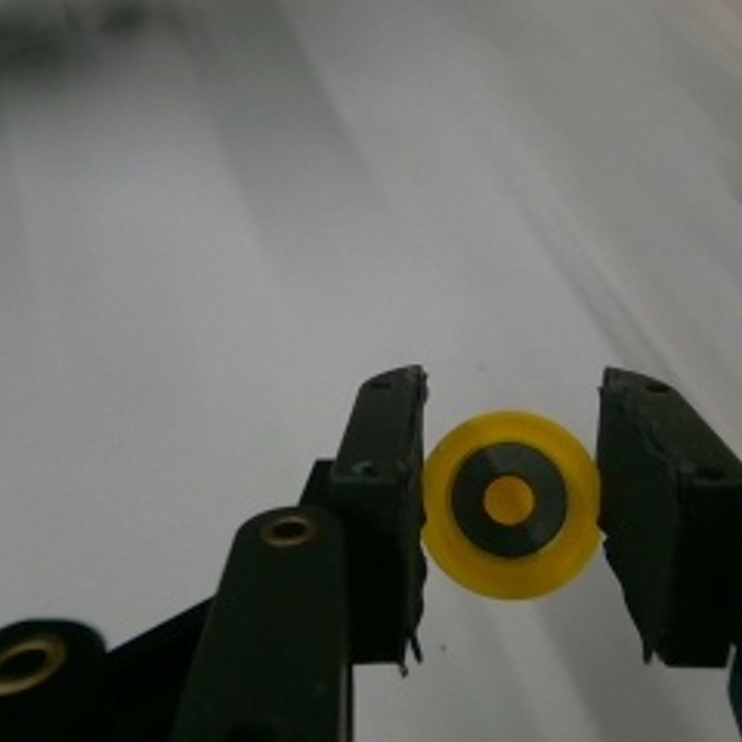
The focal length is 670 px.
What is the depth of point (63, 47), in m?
0.271
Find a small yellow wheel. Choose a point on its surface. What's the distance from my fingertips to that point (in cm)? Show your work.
Where the fingertips would meet: pixel (497, 409), depth ≈ 11.2 cm
Small yellow wheel: pixel (511, 477), depth ≈ 8.8 cm
Ahead = object depth - fingertip depth = 8.8 - 11.2 = -2.4 cm
Right of the fingertips ≈ 0.0 cm
Down from the fingertips ≈ 0.7 cm
Distance = √(ahead² + right² + down²) = √((-2.4)² + 0.0² + 0.7²) = 2.5 cm
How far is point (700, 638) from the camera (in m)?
0.072
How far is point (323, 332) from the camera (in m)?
0.198
